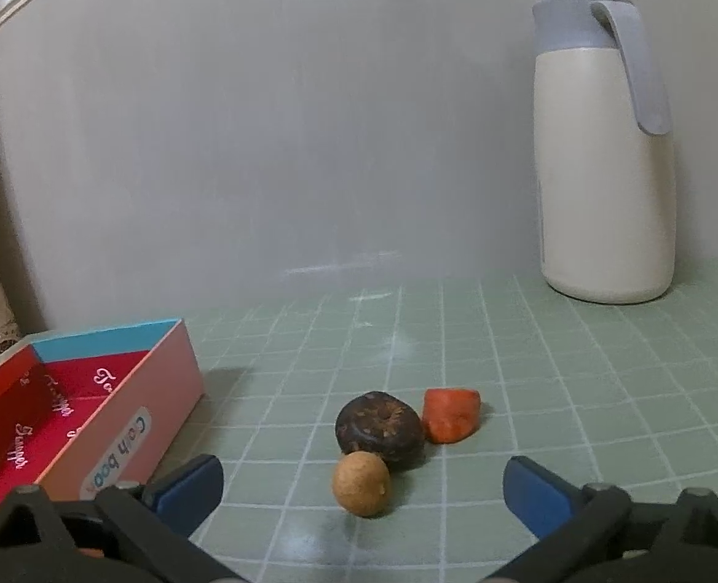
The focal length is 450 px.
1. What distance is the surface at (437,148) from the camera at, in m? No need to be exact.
0.45
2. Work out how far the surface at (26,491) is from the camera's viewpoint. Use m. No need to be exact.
0.07
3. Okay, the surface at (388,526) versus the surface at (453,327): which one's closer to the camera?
surface at (388,526)
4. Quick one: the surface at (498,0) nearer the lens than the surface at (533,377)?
No.
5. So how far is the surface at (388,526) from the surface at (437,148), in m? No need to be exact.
0.38
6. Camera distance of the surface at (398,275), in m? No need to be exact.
0.50
